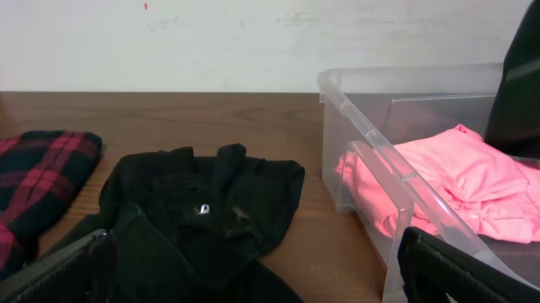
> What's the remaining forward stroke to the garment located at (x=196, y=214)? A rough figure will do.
0.12 metres.
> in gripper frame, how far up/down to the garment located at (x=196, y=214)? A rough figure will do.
0.09 metres down.
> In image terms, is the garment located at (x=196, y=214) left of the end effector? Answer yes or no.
Yes.
